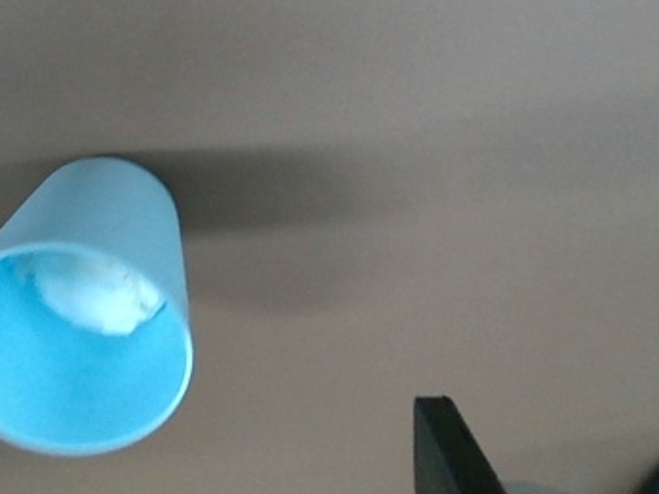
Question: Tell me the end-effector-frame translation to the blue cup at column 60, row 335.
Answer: 5.9 centimetres to the left; 2.9 centimetres down; 11.6 centimetres forward.

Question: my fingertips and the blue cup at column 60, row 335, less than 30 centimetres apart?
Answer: Yes.

